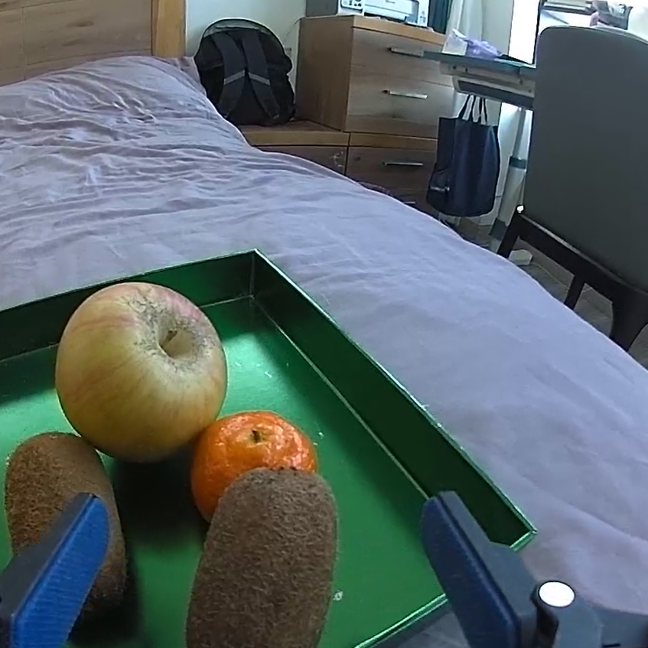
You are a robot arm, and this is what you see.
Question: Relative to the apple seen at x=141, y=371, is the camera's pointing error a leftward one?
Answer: No.

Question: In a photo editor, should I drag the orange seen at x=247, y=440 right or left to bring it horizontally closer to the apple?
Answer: Left.

